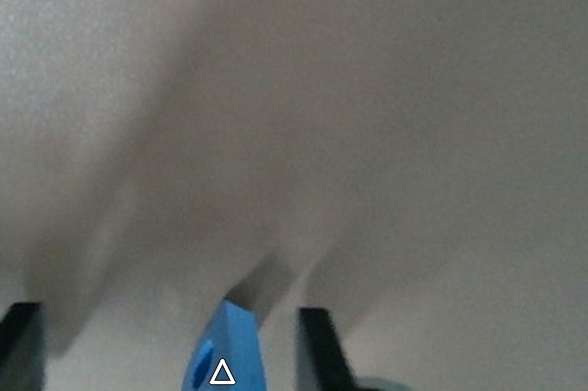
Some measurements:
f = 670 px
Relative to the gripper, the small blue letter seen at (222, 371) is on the right.
